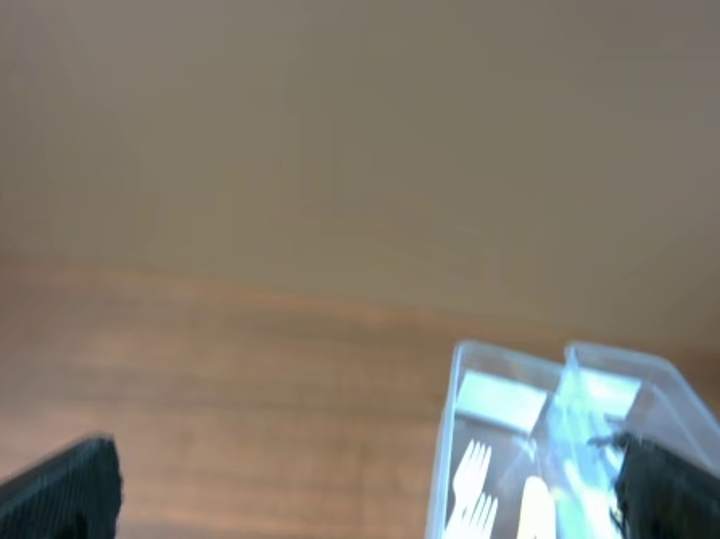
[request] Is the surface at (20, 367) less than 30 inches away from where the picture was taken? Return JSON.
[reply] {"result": true}
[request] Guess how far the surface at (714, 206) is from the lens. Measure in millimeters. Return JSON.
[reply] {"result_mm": 710}
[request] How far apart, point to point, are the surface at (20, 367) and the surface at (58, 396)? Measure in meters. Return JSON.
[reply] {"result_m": 0.063}
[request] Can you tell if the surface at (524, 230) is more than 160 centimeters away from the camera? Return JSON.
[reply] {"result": false}
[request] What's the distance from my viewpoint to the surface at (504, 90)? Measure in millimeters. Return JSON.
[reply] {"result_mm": 625}
